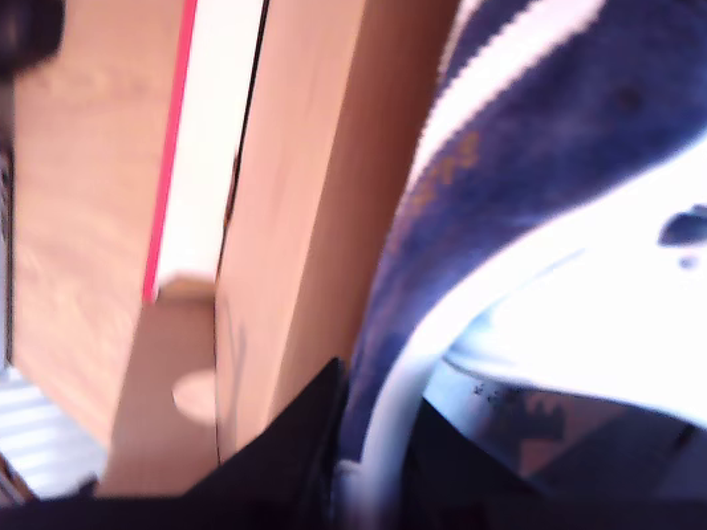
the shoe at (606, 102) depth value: 2.4 in
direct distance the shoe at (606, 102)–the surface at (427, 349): 1.4 in
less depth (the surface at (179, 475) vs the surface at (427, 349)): the surface at (427, 349)
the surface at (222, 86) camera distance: 12.7 in
